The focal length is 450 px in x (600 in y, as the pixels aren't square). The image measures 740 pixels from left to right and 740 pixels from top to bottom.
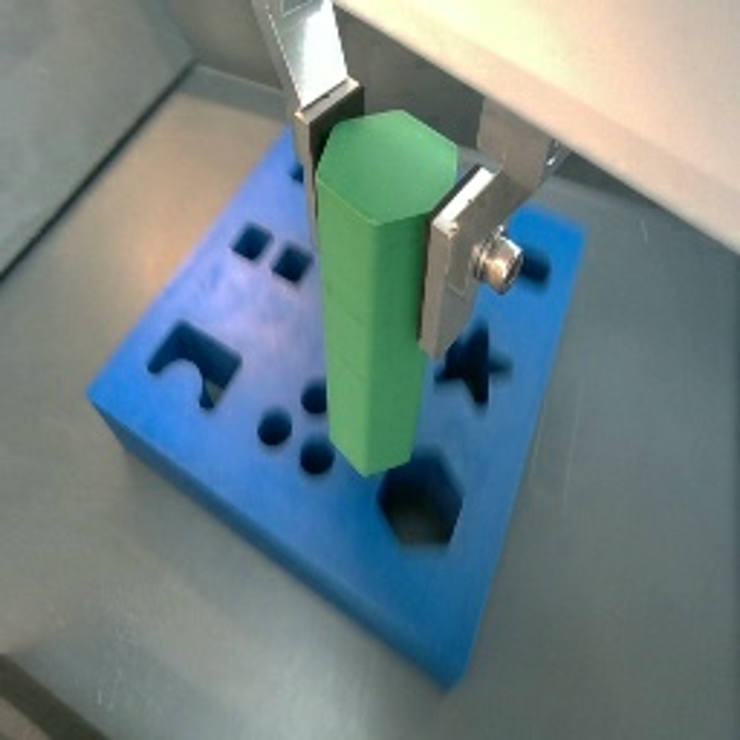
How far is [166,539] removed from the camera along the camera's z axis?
10.39 inches

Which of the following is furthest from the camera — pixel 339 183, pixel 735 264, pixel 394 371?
pixel 735 264

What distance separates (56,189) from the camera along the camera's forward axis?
15.18 inches

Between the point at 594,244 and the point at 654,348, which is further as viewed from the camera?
the point at 594,244

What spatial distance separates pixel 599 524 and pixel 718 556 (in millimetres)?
65

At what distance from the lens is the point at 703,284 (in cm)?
34.1

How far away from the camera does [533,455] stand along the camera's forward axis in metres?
0.28

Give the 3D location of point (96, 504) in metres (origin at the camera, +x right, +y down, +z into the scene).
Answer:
(-0.162, 0.062, 0.274)

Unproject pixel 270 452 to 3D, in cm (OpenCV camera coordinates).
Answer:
(-4.7, 3.2, 23.3)

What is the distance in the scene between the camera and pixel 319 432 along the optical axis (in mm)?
237

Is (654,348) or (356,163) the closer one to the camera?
(356,163)

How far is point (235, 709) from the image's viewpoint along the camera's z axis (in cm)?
22.6

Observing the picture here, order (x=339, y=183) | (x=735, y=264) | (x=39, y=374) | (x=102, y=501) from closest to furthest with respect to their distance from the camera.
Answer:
(x=339, y=183) → (x=102, y=501) → (x=39, y=374) → (x=735, y=264)

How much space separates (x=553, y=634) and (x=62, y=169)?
459mm

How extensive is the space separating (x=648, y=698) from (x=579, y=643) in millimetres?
35

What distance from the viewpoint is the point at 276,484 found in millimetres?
225

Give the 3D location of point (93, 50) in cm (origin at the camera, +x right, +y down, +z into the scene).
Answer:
(-24.6, -22.0, 41.0)

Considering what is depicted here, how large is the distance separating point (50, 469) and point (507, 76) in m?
0.32

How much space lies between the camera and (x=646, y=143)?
0.07m

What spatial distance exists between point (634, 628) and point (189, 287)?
0.29 m

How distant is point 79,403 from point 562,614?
319mm

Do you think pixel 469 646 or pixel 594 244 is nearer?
pixel 469 646

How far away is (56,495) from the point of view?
277 millimetres
